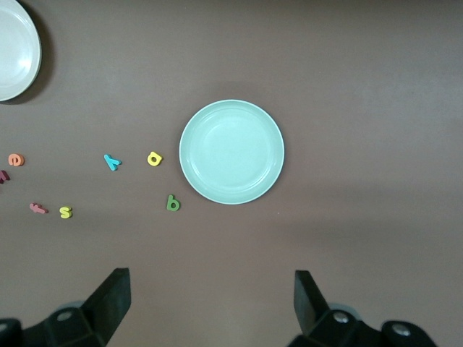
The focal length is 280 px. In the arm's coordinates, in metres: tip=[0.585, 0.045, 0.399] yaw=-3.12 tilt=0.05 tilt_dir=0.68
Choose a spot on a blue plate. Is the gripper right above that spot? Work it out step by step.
Blue plate: at (232, 147)
Spot straight below the gripper: (233, 175)
Offset right in the image ~ -0.001 m
Offset up in the image ~ 0.055 m
Image right, in the arm's axes = (cos(yaw), sin(yaw)) = (cos(-3.12), sin(-3.12)) = (-1.000, -0.022)
Image up, in the arm's axes = (-sin(yaw), cos(yaw)) = (0.022, -1.000)
Move = offset right * image right + offset up * image up = -0.001 * (-1.000, -0.022) + 0.055 * (0.022, -1.000) = (0.002, -0.055) m
New position = tip + move = (0.585, 0.045) + (0.002, -0.055) = (0.587, -0.010) m
Distance to move = sqrt(0.002**2 + (-0.055)**2) = 0.055 m
Lined up (within 0.02 m)? 0.055 >= 0.02, so no
